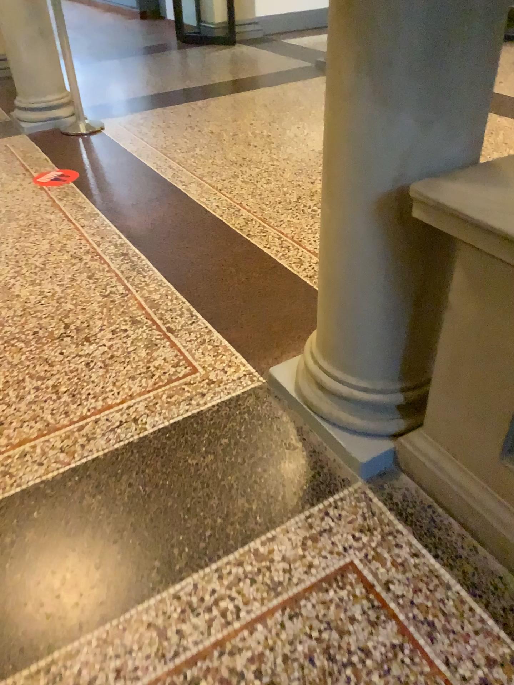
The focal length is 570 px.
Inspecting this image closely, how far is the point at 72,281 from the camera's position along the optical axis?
2.73m

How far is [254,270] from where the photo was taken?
2744 mm

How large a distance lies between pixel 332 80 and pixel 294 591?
1.25m

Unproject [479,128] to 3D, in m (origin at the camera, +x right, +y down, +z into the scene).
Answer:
(0.52, -0.48, 1.33)

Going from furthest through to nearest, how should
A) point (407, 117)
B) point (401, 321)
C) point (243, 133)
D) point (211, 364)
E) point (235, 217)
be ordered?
point (243, 133) → point (235, 217) → point (211, 364) → point (401, 321) → point (407, 117)

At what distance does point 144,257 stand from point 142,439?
4.19 ft

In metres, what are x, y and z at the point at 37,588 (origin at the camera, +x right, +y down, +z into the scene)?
(-0.56, 0.66, 1.47)

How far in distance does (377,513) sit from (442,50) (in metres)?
1.18

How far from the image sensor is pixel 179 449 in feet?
6.01

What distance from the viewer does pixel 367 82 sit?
1.24 m

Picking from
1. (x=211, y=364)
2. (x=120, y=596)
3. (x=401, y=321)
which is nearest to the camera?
(x=120, y=596)

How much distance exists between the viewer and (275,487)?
5.59 feet

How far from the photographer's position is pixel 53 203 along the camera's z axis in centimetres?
351

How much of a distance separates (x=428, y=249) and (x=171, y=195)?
2.38 m

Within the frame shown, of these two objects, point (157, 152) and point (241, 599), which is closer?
point (241, 599)

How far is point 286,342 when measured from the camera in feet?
7.40

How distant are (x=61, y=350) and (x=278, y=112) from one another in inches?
132

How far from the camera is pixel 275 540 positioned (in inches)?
61.4

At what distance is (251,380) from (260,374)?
0.04m

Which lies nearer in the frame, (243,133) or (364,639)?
(364,639)

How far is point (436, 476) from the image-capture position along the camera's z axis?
1579mm

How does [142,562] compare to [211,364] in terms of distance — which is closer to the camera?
[142,562]

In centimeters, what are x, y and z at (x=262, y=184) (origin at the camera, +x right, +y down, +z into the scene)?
(4, -96, 361)
